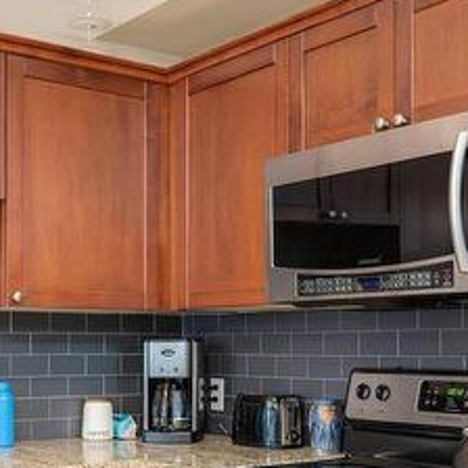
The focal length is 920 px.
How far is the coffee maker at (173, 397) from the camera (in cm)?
303.5
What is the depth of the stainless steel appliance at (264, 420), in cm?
286.1
